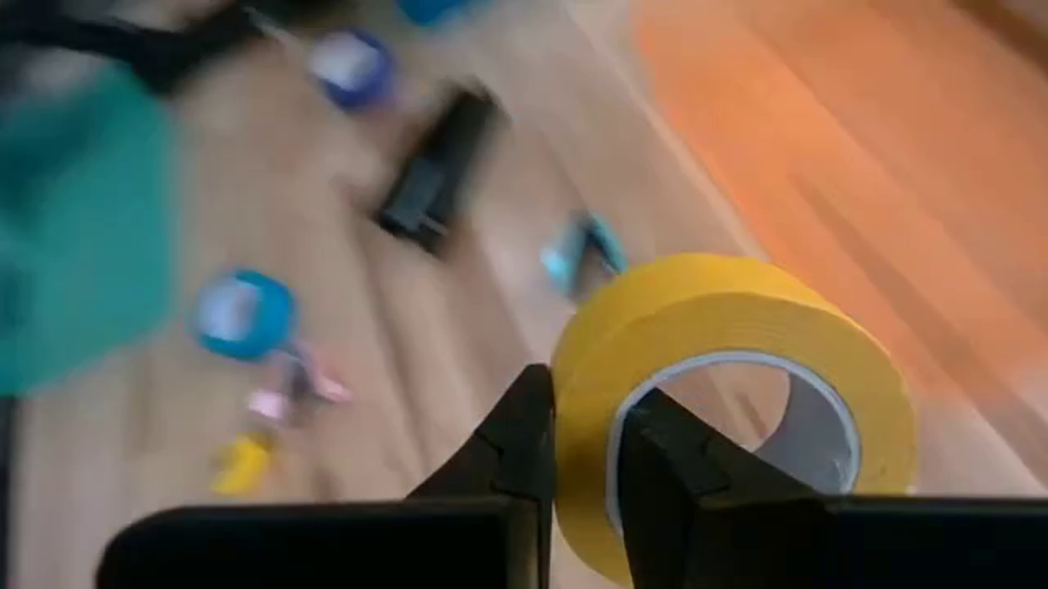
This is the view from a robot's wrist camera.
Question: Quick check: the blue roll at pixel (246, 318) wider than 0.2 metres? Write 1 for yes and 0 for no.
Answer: 0

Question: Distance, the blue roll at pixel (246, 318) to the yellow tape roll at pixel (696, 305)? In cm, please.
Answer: 35.8 centimetres.

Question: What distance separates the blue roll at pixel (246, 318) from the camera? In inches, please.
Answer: 14.4 inches.

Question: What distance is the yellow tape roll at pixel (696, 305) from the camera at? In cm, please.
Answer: 8.6 centimetres.

